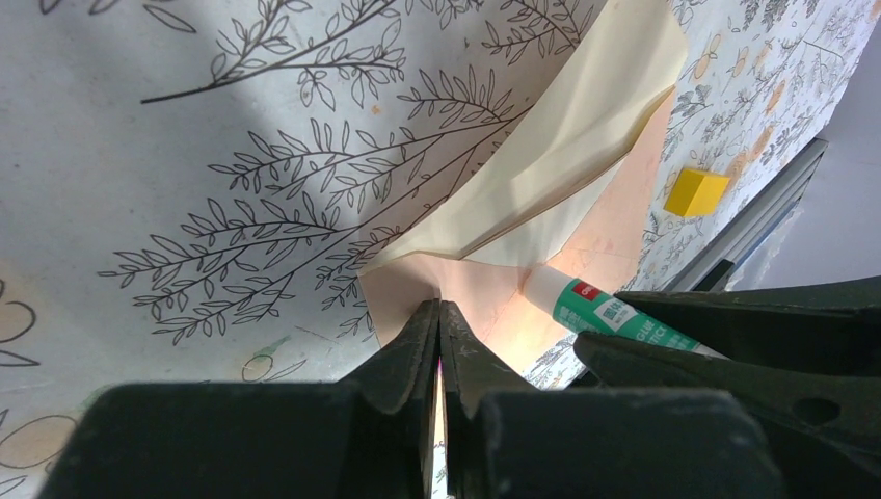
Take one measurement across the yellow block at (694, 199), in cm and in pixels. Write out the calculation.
True span ≈ 2.5 cm
Opposite edges: (687, 216), (706, 172)
Span in pixels = √((706 − 687)² + (216 − 172)²) = 48 px
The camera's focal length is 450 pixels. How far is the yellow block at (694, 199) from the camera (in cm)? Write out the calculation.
Depth = focal length × true span ÷ span in pixels = 450 × 2.5 ÷ 48 = 23.4 cm
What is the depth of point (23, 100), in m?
0.06
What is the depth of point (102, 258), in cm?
8.1
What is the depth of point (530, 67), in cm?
13.0
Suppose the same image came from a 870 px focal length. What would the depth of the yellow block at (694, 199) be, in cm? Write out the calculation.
Depth = focal length × true span ÷ span in pixels = 870 × 2.5 ÷ 48 = 45.3 cm
